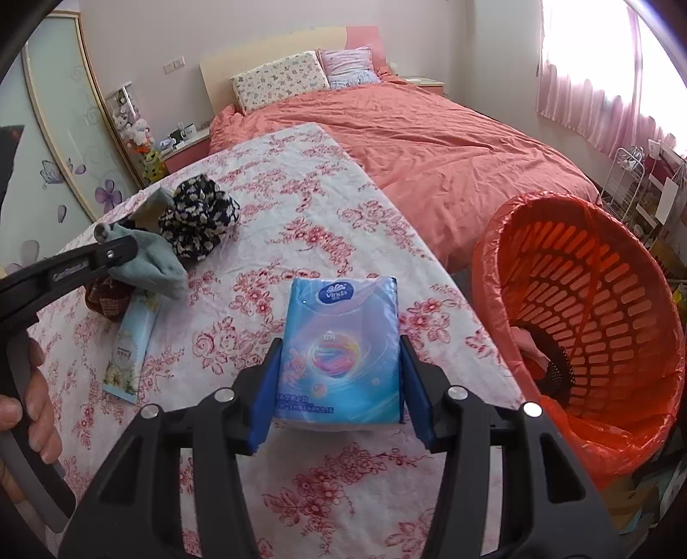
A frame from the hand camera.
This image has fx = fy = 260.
(1) Determine whether pixel column 192, row 355 or the blue tissue pack at column 339, row 348 is closer to the camera.
Solution: The blue tissue pack at column 339, row 348.
(2) Determine whether pixel column 133, row 287 or pixel column 421, row 389 is closer to the camera.
Solution: Pixel column 421, row 389.
(3) Determine whether pixel column 413, row 468 or pixel column 447, row 172 is closer to the camera.
Solution: Pixel column 413, row 468.
(4) Determine whether pixel column 396, row 408 or pixel column 355, row 121 is closer to the camera.
Solution: Pixel column 396, row 408.
(5) Length of the straight line joining pixel column 421, row 389 and the blue tissue pack at column 339, row 348? No need to be exact.
Solution: 4 centimeters.
(6) If you stretched a string from pixel column 192, row 355 straight to pixel column 396, row 408, how long would it be? No need to be exact.
Solution: 13 centimeters.
(7) Estimate the distance that separates pixel column 447, row 172 and pixel column 355, row 121. No need to be exact.
Solution: 65 centimeters.
(8) How far is it from pixel column 133, row 287 over to pixel column 413, row 468? No need to be exact.
Solution: 23 centimeters.
